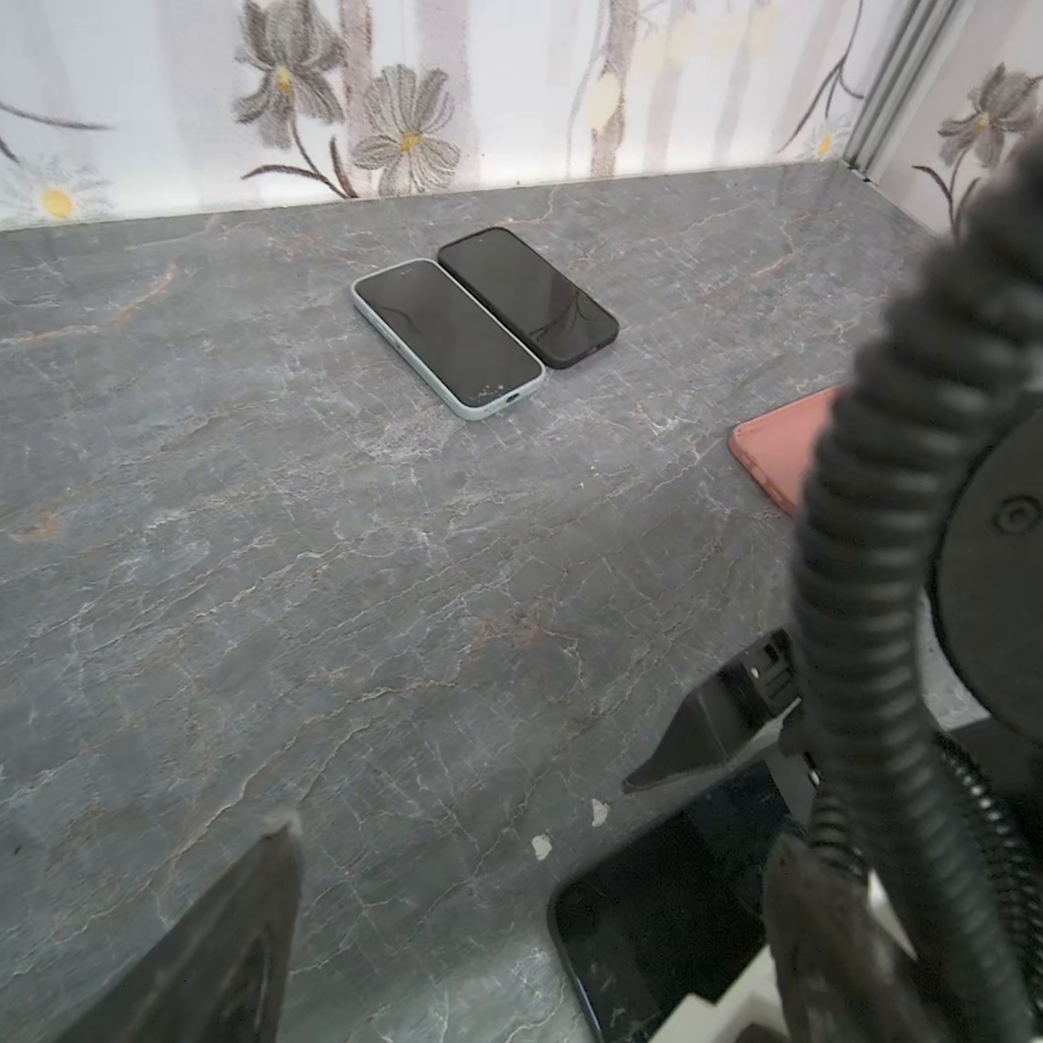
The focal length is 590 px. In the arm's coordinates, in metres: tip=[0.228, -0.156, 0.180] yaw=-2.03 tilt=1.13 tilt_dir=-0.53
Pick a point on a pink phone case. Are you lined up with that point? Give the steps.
Pink phone case: pixel (775, 439)
Spot straight below the gripper: (456, 952)
Error right in the picture ≈ 0.203 m
Error up in the picture ≈ 0.281 m
Picture right, in the arm's axes = (cos(yaw), sin(yaw)) = (cos(-2.03), sin(-2.03)) = (-0.443, -0.896)
Picture up, in the arm's axes = (-sin(yaw), cos(yaw)) = (0.896, -0.443)
Move = error right * picture right + error up * picture up = 0.203 * (-0.443, -0.896) + 0.281 * (0.896, -0.443) = (0.162, -0.306) m
Target = tip + move = (0.228, -0.156) + (0.162, -0.306) = (0.390, -0.462) m
Length of the move = sqrt(0.162^2 + (-0.306)^2) = 0.346 m
Lined up (within 0.02 m)? 0.346 >= 0.02, so no
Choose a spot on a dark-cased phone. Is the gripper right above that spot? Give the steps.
Dark-cased phone: pixel (523, 289)
Spot straight below the gripper: (456, 952)
Error right in the picture ≈ 0.022 m
Error up in the picture ≈ 0.402 m
Picture right, in the arm's axes = (cos(yaw), sin(yaw)) = (cos(-2.03), sin(-2.03)) = (-0.443, -0.896)
Picture up, in the arm's axes = (-sin(yaw), cos(yaw)) = (0.896, -0.443)
Move = error right * picture right + error up * picture up = 0.022 * (-0.443, -0.896) + 0.402 * (0.896, -0.443) = (0.350, -0.198) m
Target = tip + move = (0.228, -0.156) + (0.350, -0.198) = (0.578, -0.354) m
Length of the move = sqrt(0.350^2 + (-0.198)^2) = 0.402 m
Lined up (within 0.02 m)? 0.402 >= 0.02, so no
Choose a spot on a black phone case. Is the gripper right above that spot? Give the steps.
Black phone case: pixel (464, 281)
Spot straight below the gripper: (456, 952)
Error right in the picture ≈ -0.024 m
Error up in the picture ≈ 0.402 m
Picture right, in the arm's axes = (cos(yaw), sin(yaw)) = (cos(-2.03), sin(-2.03)) = (-0.443, -0.896)
Picture up, in the arm's axes = (-sin(yaw), cos(yaw)) = (0.896, -0.443)
Move = error right * picture right + error up * picture up = -0.024 * (-0.443, -0.896) + 0.402 * (0.896, -0.443) = (0.371, -0.157) m
Target = tip + move = (0.228, -0.156) + (0.371, -0.157) = (0.599, -0.313) m
Length of the move = sqrt(0.371^2 + (-0.157)^2) = 0.403 m
Lined up (within 0.02 m)? 0.403 >= 0.02, so no
